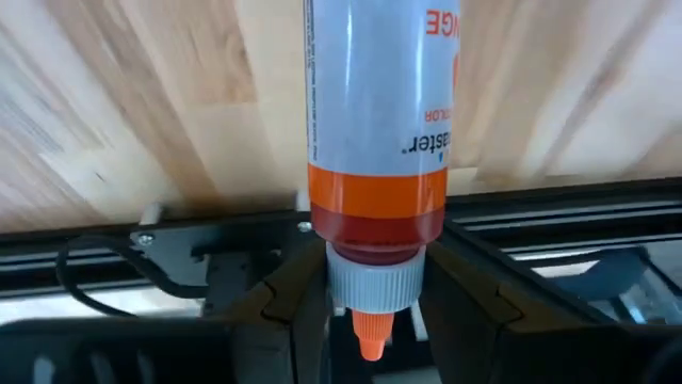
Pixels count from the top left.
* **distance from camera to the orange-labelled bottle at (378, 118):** 70 millimeters
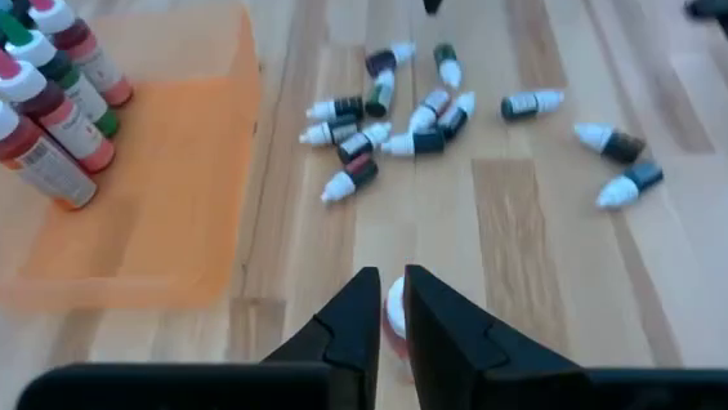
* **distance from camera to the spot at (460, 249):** 288 millimeters
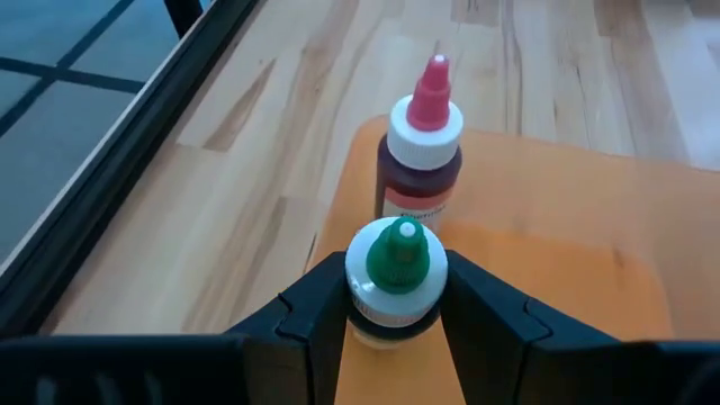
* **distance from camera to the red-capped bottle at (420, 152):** 132 millimeters
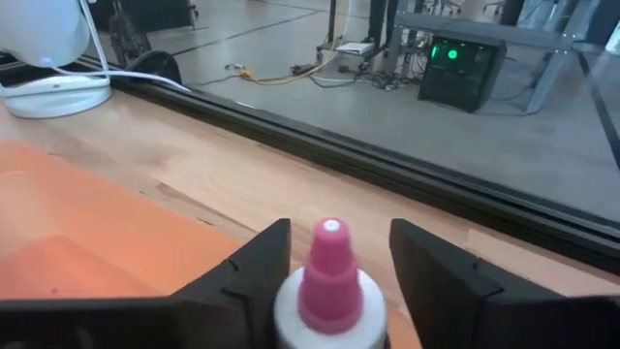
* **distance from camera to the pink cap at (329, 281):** 65 millimeters
